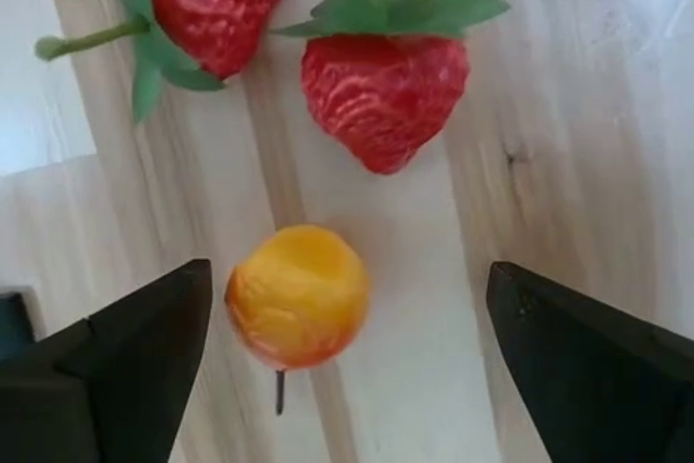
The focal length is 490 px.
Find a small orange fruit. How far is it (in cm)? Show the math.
Location: (297, 291)
Opposite edges: (248, 345), (353, 251)
Size in the image = √((353 - 248)² + (345 - 251)²) = 141 px
Physical size ≈ 2.9 cm
Distance from the camera = focal length · physical size / size in the image = 490 · 2.9 / 141 = 10.1 cm
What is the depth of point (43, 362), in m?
0.061
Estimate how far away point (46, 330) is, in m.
0.142
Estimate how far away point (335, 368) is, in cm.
12.6
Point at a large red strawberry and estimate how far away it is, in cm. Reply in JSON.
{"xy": [386, 69], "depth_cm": 8.1}
